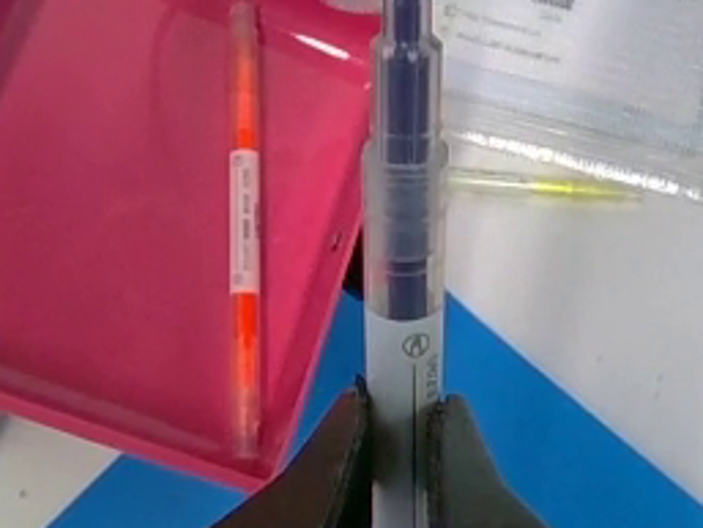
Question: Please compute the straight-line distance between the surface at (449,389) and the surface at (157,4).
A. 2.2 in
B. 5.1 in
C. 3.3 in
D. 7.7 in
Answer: D. 7.7 in

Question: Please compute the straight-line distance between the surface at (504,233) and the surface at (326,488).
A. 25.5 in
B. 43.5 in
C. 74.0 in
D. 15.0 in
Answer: D. 15.0 in

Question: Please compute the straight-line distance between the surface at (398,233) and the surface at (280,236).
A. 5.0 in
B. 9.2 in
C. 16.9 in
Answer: B. 9.2 in

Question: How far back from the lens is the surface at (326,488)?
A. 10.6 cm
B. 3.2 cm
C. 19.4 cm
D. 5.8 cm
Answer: A. 10.6 cm

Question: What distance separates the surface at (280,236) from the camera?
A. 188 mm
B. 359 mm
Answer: B. 359 mm

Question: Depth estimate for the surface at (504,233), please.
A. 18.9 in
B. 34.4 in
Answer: A. 18.9 in

